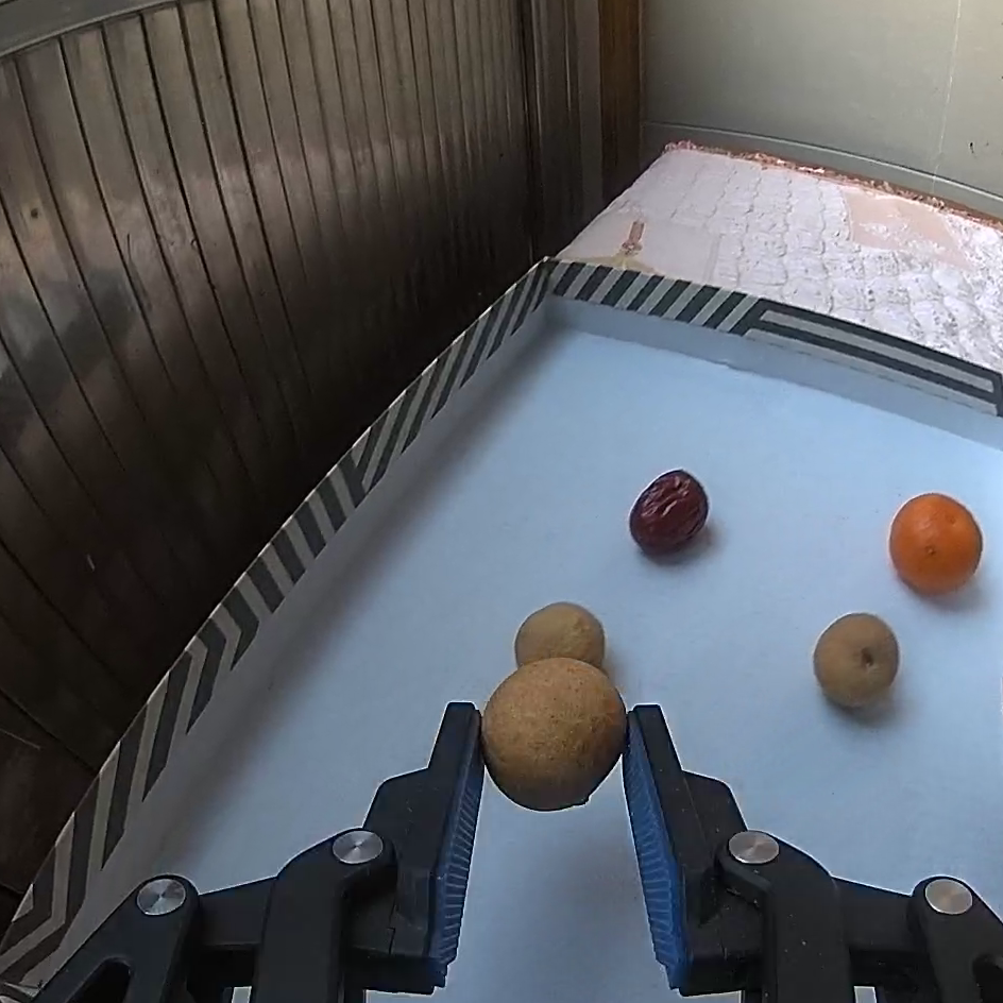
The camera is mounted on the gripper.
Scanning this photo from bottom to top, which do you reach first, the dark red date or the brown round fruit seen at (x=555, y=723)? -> the brown round fruit
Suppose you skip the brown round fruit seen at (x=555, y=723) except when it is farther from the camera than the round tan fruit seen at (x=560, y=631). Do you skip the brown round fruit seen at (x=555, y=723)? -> yes
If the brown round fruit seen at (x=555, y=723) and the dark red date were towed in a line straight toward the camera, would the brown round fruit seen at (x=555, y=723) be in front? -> yes
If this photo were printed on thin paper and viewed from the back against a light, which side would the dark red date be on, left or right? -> left
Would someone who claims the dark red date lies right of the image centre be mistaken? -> no
